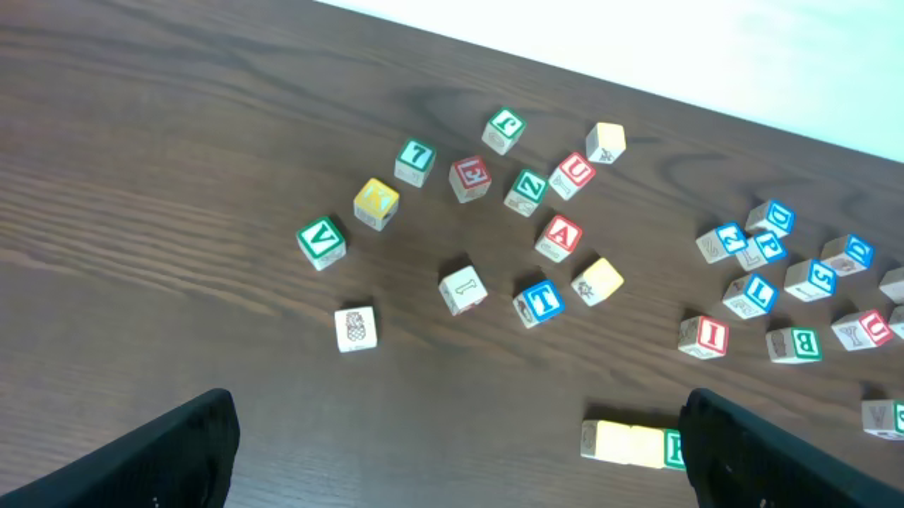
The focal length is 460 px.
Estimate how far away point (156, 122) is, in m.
0.430
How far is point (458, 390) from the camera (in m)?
0.396
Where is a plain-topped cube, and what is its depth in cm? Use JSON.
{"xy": [462, 289], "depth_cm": 39.5}
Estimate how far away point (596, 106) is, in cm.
53.1
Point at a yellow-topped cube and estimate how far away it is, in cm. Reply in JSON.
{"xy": [377, 198], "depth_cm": 41.0}
